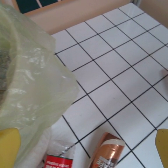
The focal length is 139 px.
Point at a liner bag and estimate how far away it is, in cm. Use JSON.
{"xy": [27, 87], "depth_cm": 11.6}
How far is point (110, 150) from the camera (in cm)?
30.7
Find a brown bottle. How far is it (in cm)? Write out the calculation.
Location: (109, 152)
Edge pixels: (95, 148), (118, 159)
Span in pixels = √((118 - 95)² + (159 - 148)²) = 25 px
Physical span ≈ 5.5 cm
Depth = focal length × physical span / span in pixels = 139 × 5.5 / 25 = 30.6 cm
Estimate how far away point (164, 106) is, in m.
0.43
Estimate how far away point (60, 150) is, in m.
0.32
